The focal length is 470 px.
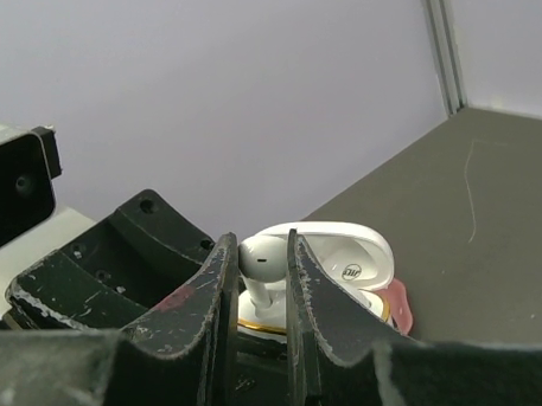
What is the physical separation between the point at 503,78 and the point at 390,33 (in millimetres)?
200

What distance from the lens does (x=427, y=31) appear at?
2.570 ft

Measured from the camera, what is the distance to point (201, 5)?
59.5 centimetres

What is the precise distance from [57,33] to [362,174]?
0.51 m

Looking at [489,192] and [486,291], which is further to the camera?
[489,192]

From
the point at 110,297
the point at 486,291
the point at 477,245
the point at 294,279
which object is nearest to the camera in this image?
the point at 294,279

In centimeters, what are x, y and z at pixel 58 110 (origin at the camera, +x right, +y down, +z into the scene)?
(-25.5, -11.1, 55.6)

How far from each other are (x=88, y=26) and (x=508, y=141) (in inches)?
23.64

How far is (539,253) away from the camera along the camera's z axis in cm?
49.2

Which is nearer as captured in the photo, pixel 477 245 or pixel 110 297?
pixel 110 297

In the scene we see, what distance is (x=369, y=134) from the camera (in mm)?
790

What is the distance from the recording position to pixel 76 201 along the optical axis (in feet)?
1.97

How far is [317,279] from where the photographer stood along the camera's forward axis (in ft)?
0.34

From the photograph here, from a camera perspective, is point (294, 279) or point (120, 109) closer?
point (294, 279)

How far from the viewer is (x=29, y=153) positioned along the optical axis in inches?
7.28

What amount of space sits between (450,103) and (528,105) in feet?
0.47

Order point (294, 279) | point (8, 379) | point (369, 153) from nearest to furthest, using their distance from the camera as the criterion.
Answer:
1. point (8, 379)
2. point (294, 279)
3. point (369, 153)

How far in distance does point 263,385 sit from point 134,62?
0.52m

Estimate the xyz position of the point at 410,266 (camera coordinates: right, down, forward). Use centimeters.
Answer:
(16.5, 7.5, 54.8)

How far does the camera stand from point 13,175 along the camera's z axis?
7.13 inches

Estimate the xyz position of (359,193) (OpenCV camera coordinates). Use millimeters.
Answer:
(137, -15, 712)

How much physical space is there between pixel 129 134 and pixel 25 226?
0.43 metres

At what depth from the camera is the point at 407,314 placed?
0.47 meters
